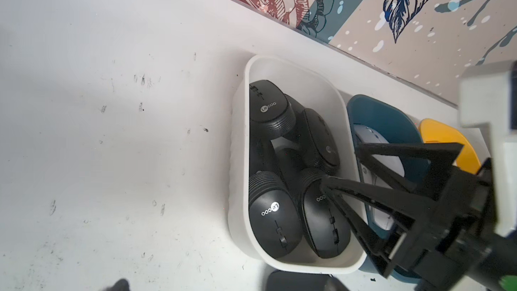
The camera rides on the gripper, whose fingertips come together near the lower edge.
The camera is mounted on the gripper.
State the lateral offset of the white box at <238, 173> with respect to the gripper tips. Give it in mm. right 13mm
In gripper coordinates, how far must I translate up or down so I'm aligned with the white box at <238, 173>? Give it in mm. down 47mm
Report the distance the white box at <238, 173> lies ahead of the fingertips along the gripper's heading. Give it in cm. 15.7cm
